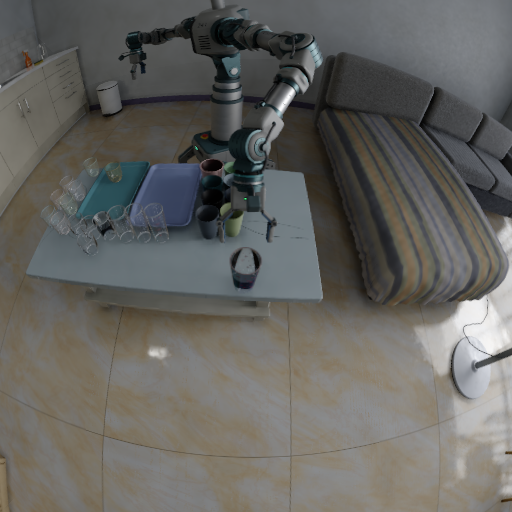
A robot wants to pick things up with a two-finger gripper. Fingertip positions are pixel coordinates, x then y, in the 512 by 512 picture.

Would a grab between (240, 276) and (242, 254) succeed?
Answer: No

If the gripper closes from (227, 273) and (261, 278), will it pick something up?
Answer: Yes

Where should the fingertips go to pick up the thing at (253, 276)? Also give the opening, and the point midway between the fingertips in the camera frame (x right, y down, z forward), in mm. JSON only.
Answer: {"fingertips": [[227, 271], [260, 281]], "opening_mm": 87, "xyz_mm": [-30, 51, 620]}

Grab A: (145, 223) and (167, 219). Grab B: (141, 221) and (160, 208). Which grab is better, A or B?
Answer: A

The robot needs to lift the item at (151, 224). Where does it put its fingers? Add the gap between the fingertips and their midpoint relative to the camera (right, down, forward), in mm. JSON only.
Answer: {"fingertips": [[143, 227], [171, 216]], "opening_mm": 89, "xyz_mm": [-289, -99, 693]}

